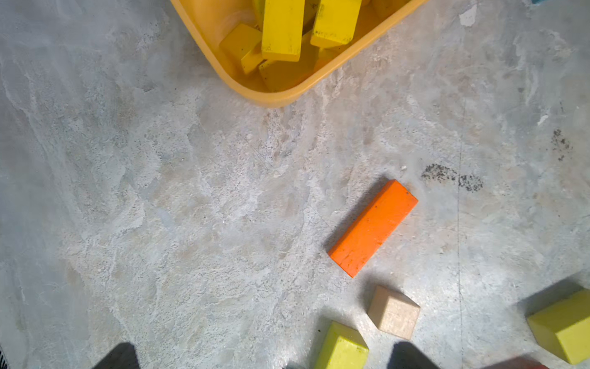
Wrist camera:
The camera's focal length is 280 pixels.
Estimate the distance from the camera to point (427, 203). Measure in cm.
About 27.8 centimeters.
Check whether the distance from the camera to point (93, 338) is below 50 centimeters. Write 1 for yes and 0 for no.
1
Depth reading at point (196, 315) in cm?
About 26.1 centimeters.
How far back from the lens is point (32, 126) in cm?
About 25.2 centimeters.
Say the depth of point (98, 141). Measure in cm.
About 25.7 centimeters.
